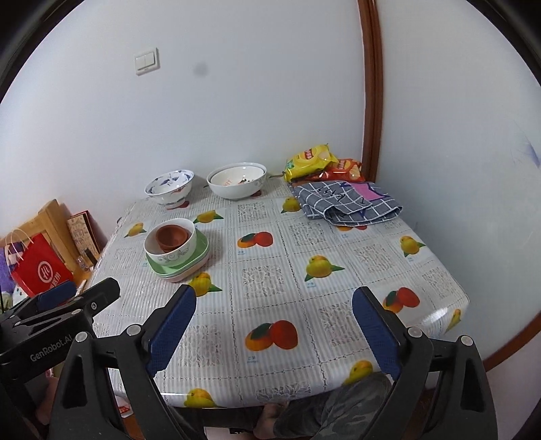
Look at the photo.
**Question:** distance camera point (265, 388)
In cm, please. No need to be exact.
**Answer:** 23 centimetres.

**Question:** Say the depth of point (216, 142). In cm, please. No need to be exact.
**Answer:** 67 centimetres.

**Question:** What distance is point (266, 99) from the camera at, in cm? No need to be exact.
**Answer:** 61 centimetres.

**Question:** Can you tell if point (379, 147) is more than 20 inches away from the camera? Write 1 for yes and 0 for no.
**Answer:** 1

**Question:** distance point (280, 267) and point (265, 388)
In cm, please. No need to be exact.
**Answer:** 24 centimetres.

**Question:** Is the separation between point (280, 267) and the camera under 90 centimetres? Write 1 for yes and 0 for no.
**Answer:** 1

